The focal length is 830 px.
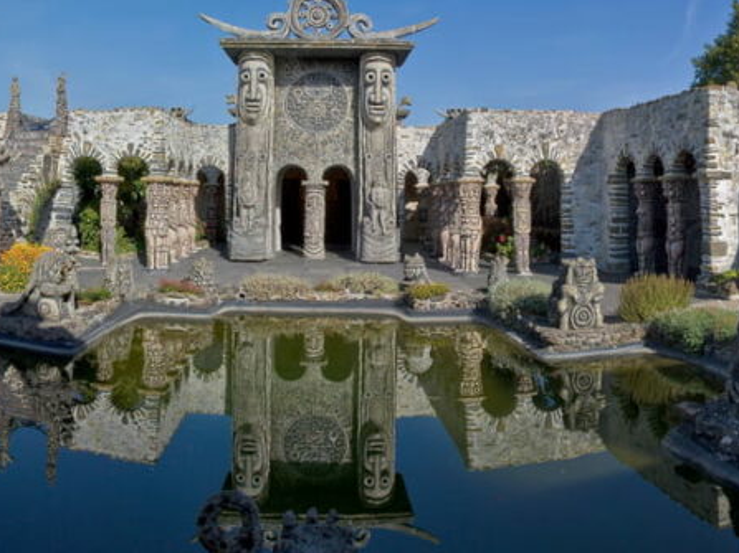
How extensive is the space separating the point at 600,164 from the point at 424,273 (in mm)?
7890

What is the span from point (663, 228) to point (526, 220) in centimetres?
359

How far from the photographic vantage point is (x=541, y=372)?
12175 millimetres

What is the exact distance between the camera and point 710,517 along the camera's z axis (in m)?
6.95

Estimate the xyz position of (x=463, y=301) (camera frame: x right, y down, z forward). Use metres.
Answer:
(1.95, 0.52, 17.57)

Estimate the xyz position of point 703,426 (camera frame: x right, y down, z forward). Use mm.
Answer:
(3303, 1496, 8496)

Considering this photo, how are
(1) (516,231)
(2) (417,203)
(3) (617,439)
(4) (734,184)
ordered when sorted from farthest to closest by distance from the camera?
(2) (417,203), (1) (516,231), (4) (734,184), (3) (617,439)

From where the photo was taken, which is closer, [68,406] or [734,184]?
[68,406]

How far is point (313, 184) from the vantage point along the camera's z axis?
25.7 m

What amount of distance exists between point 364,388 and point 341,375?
0.82m

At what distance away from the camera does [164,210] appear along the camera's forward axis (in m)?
23.0

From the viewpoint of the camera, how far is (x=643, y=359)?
42.5 ft

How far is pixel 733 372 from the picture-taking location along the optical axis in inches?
329

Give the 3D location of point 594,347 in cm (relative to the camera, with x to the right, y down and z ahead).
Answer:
(350, 111, 1327)

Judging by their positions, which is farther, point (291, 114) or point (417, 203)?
point (417, 203)

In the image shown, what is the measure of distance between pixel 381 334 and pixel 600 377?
4.68 metres

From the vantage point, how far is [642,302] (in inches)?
561

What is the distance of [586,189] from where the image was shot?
24.6m

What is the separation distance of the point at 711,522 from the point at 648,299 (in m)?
7.85

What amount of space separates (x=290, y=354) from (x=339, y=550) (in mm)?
9363

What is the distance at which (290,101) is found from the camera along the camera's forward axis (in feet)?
85.4

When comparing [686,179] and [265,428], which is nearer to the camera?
[265,428]

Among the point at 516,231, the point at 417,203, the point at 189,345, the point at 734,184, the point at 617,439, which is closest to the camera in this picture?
the point at 617,439
